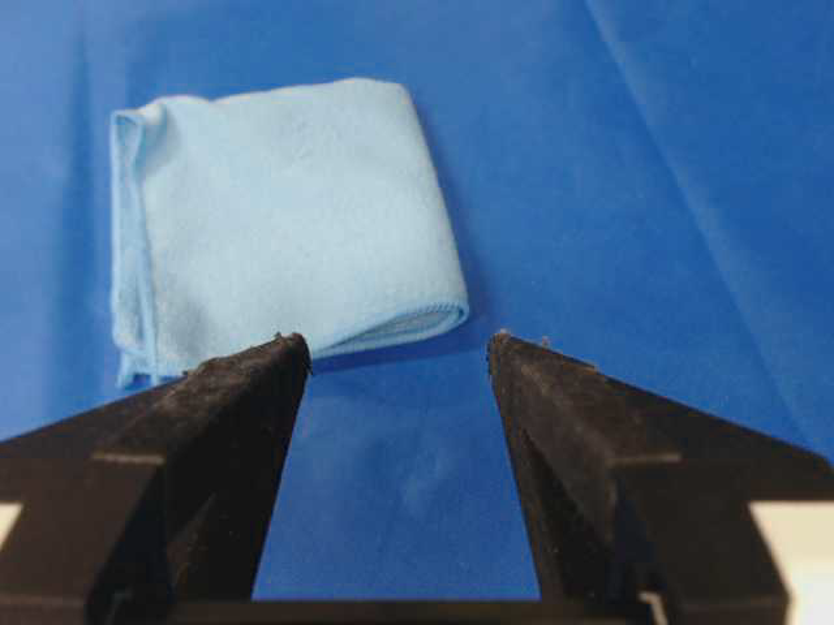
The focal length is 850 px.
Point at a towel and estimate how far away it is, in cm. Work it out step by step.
Pixel: (279, 208)
Endpoints: (113, 245), (442, 198)
Apparent size = √((442 - 113)² + (245 - 198)²) = 332 px
True size ≈ 15.0 cm
Depth = focal length × true size / apparent size = 850 × 15.0 / 332 = 38.4 cm
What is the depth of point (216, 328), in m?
0.35
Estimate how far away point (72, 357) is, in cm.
35.7
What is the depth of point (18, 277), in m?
0.38
